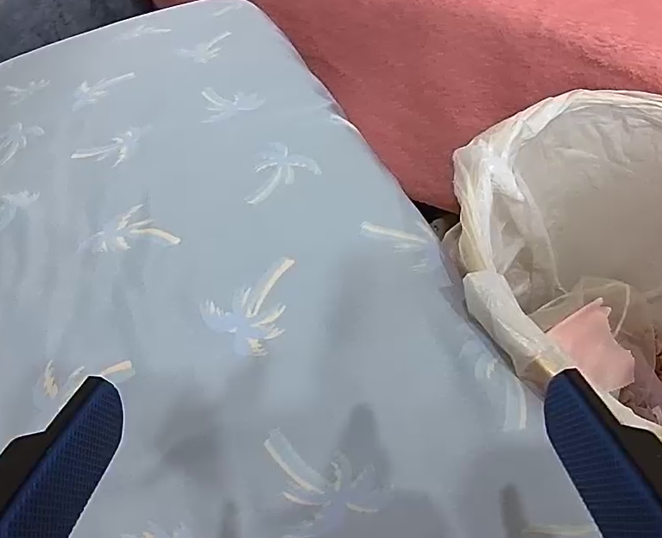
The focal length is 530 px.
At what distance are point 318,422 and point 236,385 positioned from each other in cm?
3.8

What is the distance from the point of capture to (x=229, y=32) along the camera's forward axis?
42.0 centimetres

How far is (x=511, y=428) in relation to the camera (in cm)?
19.6

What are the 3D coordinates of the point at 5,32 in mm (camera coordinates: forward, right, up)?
(584, -457, 320)

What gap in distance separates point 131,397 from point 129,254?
8.4 centimetres

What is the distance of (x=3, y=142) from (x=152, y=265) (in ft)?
0.661

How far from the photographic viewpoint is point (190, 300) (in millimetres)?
246

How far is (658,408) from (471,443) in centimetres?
27.1

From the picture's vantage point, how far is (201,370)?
223 mm

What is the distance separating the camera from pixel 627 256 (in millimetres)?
385

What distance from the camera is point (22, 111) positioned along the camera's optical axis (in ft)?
1.204

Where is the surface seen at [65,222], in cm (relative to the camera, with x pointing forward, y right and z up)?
(28.5, -15.7, 2.5)

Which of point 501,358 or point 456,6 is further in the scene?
point 456,6

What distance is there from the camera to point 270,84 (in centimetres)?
36.0

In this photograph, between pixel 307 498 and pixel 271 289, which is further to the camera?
pixel 271 289

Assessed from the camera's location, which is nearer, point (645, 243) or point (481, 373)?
point (481, 373)

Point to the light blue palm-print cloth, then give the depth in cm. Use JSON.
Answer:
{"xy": [21, 266], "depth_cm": 26.5}

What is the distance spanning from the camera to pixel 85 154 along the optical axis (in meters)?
0.324
